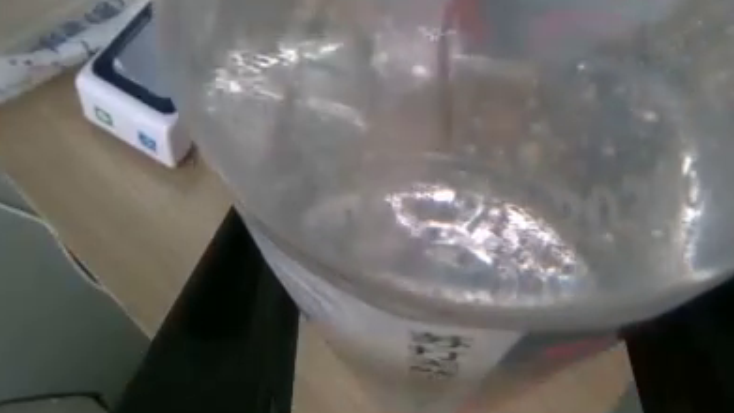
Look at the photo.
depth reading for the surface at [70, 363] ... 113.5 cm.
the surface at [175, 273] vs the surface at [49, 306] closest ... The surface at [175, 273].
3D distance between the surface at [113, 265] and the surface at [175, 273] ... 4.8 cm.
the surface at [134, 100] camera distance ... 49.2 cm.
lens-to-surface at [173, 203] distance ... 52.0 cm.
lens-to-surface at [113, 265] distance ... 49.2 cm.
the surface at [57, 100] distance from lens ... 55.3 cm.
